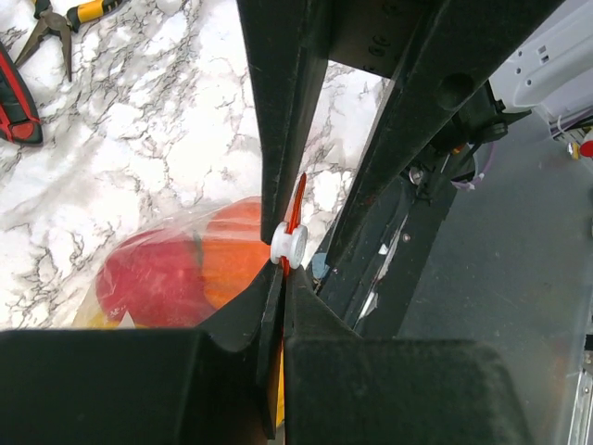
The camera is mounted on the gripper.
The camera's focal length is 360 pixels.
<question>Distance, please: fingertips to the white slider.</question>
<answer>2.1cm</answer>
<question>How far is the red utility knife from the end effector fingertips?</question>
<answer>31.8cm</answer>
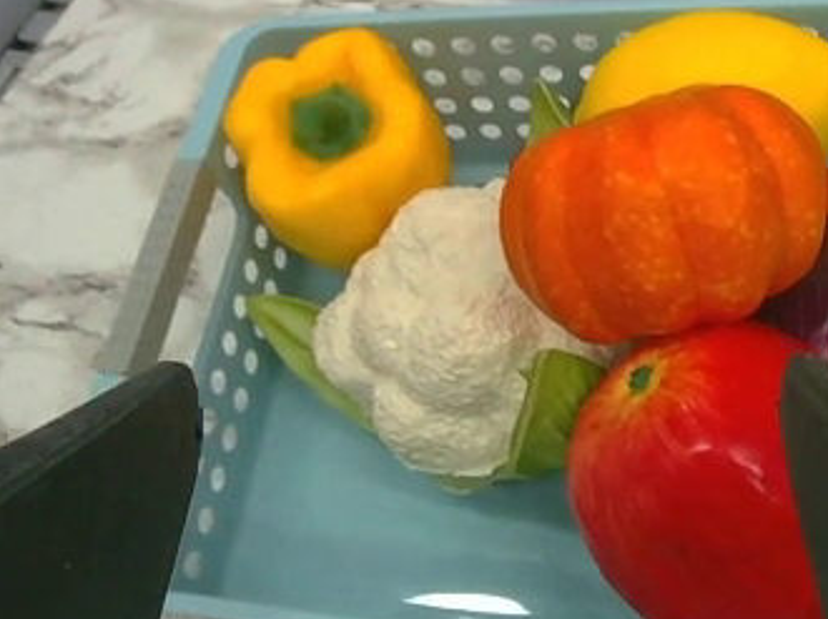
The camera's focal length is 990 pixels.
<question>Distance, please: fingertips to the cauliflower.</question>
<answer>13.2cm</answer>
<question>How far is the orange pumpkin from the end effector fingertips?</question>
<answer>8.6cm</answer>
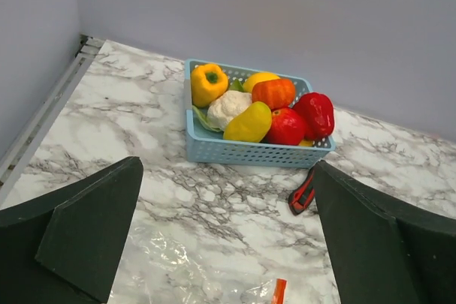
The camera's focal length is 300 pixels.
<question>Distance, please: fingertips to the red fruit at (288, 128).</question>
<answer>40.5cm</answer>
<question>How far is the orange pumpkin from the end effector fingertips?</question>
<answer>41.1cm</answer>
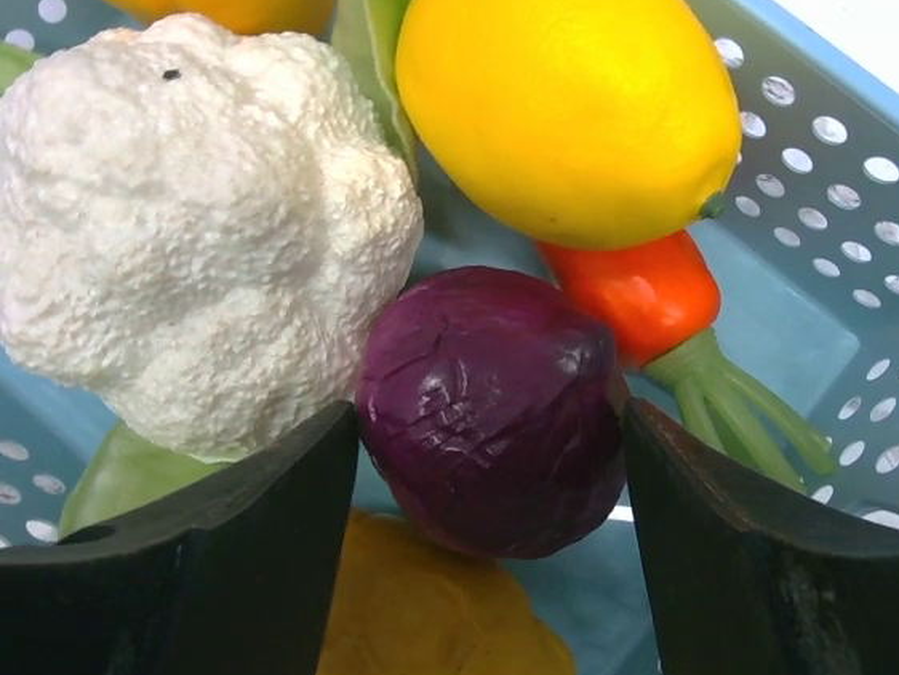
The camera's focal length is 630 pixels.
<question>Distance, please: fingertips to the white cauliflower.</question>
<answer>7.4cm</answer>
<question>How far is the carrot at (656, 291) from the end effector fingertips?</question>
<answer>5.7cm</answer>
